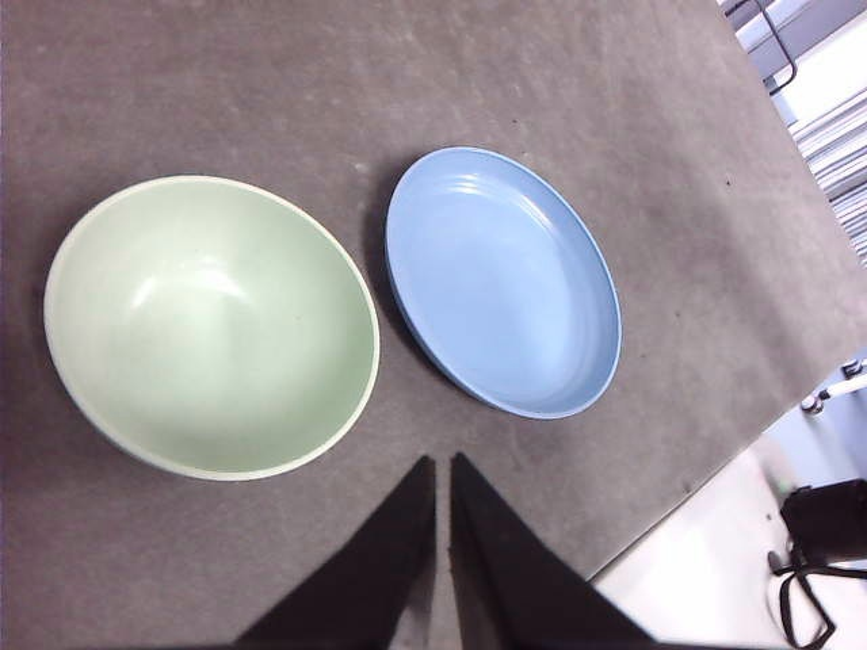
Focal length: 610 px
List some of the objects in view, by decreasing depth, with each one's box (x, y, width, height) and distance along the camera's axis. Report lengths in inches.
- blue plate: [386, 148, 236, 270], 17.2 in
- light green bowl: [45, 176, 334, 305], 12.1 in

